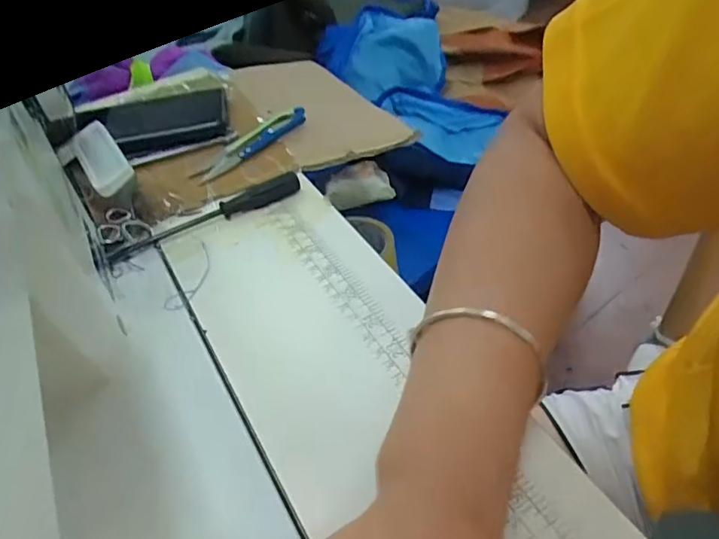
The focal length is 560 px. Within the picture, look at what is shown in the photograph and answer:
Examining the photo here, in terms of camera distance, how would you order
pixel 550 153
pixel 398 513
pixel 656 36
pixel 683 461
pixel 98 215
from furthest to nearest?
pixel 98 215
pixel 683 461
pixel 550 153
pixel 656 36
pixel 398 513

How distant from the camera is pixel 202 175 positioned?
44.1 centimetres

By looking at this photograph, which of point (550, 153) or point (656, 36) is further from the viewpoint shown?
point (550, 153)

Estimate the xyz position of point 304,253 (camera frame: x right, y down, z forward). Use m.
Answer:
(-0.037, -0.011, 0.375)

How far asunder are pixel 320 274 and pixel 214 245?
0.08 m

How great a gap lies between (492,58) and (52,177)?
755mm

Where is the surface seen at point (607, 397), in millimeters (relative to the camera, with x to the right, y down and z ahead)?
(211, 109, 478)

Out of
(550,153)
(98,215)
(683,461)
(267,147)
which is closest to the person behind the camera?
(550,153)

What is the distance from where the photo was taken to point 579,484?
0.26 m

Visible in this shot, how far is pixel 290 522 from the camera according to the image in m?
0.26

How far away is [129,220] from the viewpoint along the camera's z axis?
1.331 feet

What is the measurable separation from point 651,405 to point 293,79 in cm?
44.2

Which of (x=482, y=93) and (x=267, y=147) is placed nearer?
(x=267, y=147)

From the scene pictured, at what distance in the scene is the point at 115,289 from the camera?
36.5 centimetres

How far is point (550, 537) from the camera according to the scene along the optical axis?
238mm

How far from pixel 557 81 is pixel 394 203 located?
48.2cm

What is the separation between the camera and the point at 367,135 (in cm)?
46.4

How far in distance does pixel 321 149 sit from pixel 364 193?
268 mm

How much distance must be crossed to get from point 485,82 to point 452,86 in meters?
0.06

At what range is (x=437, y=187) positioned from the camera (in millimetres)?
752

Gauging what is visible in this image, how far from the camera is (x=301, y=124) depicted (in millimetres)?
480

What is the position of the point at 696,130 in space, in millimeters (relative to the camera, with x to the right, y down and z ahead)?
(130, -54, 216)

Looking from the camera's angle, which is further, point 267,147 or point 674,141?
point 267,147
